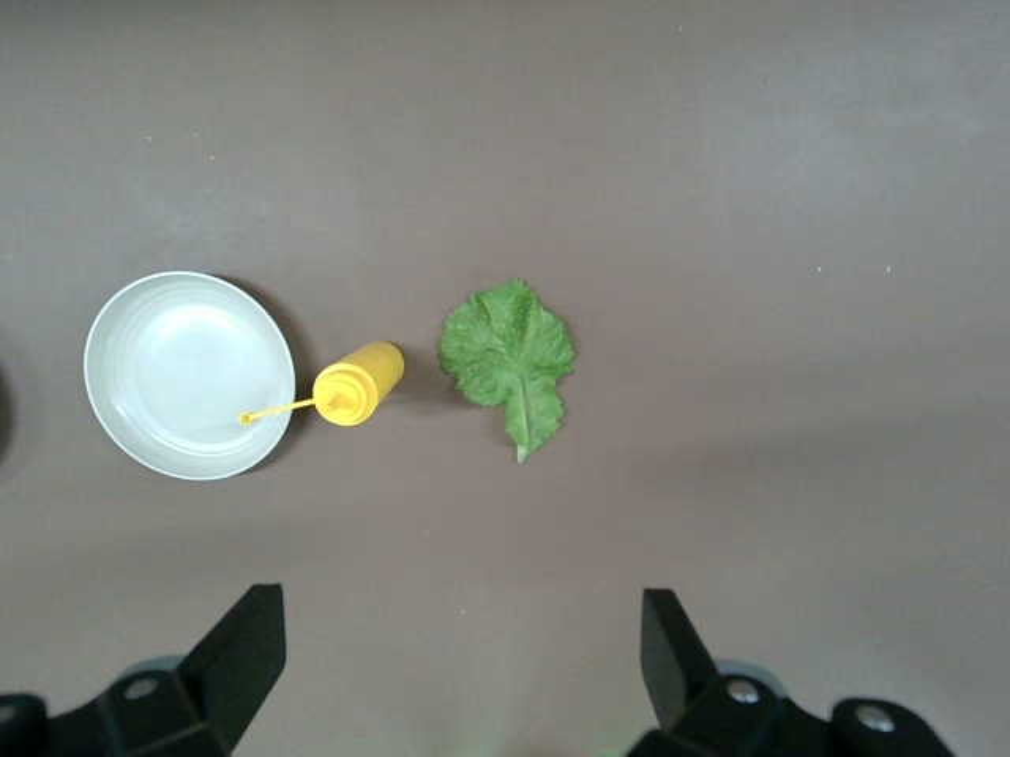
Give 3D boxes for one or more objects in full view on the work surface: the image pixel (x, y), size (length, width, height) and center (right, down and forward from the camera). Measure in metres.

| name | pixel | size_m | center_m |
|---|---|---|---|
| yellow squeeze bottle | [347, 391] | [0.094, 0.045, 0.151] | [-0.136, 0.009, 0.515] |
| green leaf | [501, 346] | [0.150, 0.108, 0.025] | [0.011, -0.013, 0.572] |
| white plate | [172, 361] | [0.194, 0.189, 0.020] | [-0.297, -0.001, 0.582] |

